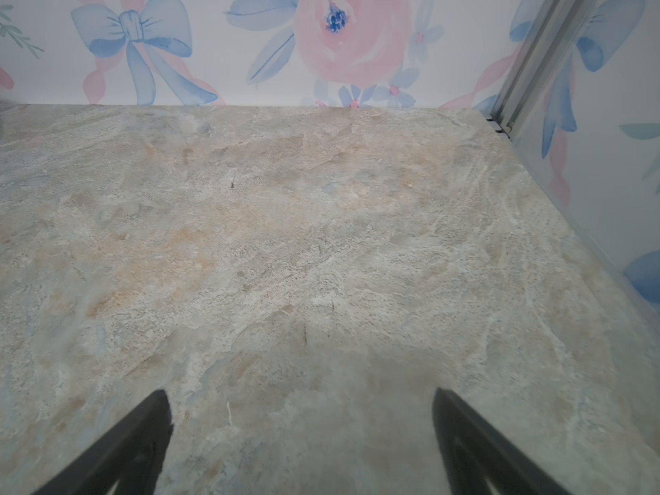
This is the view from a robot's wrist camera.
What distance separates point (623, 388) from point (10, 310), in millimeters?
397
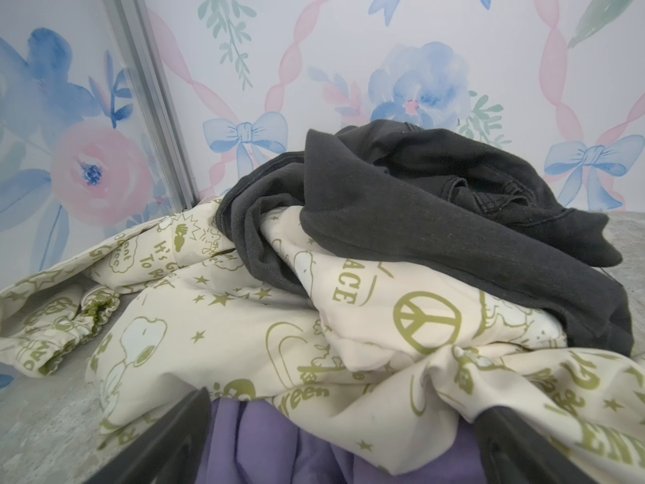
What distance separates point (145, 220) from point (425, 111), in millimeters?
466
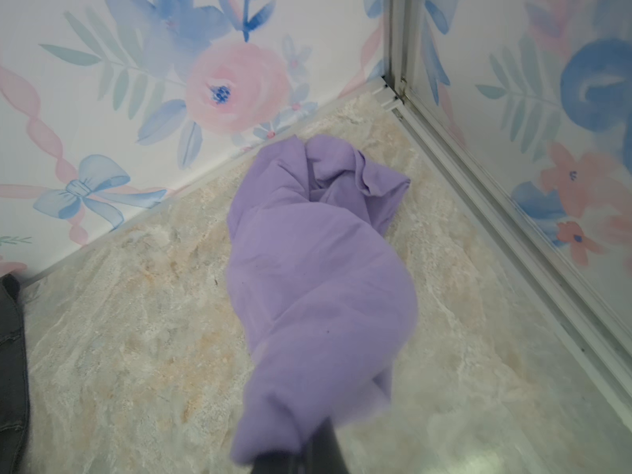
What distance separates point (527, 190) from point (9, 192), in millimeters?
661
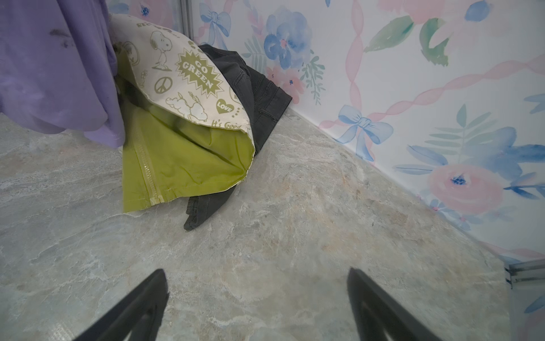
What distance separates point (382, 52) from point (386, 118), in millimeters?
148
